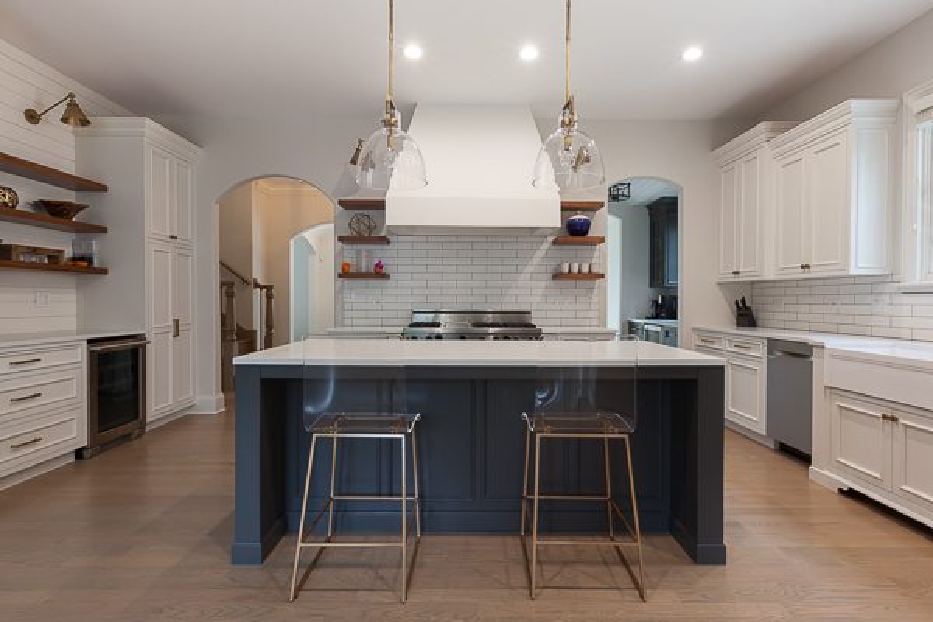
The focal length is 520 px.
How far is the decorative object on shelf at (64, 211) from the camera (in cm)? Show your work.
Edges: (34, 201), (85, 210)
Real span ≈ 37.6 cm
Apparent span = √((85 − 34)² + (210 − 201)²) = 52 px
Depth = focal length × real span ÷ apparent span = 520 × 37.6 ÷ 52 = 376.0 cm
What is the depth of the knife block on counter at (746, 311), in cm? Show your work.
Edges: (744, 296), (744, 326)
Real span ≈ 28.0 cm
Apparent span = 326 − 296 = 30 px
Depth = focal length × real span ÷ apparent span = 520 × 28.0 ÷ 30 = 485.3 cm
